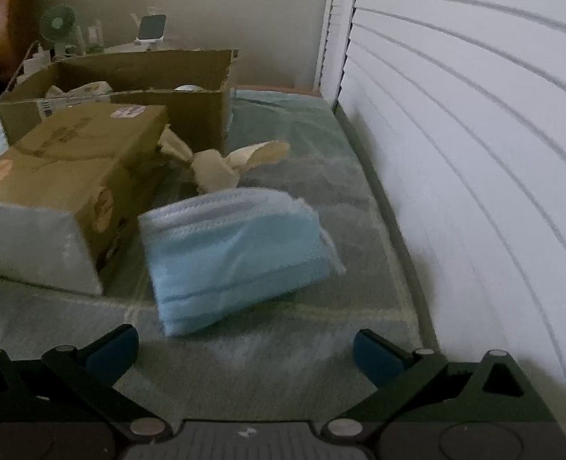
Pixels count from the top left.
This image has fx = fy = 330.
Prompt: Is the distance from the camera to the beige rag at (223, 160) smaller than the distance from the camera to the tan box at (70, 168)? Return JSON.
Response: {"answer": false}

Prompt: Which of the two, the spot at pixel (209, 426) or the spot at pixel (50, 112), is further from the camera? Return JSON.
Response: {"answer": "spot at pixel (50, 112)"}

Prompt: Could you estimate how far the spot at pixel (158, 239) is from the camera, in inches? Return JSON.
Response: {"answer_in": 5.6}

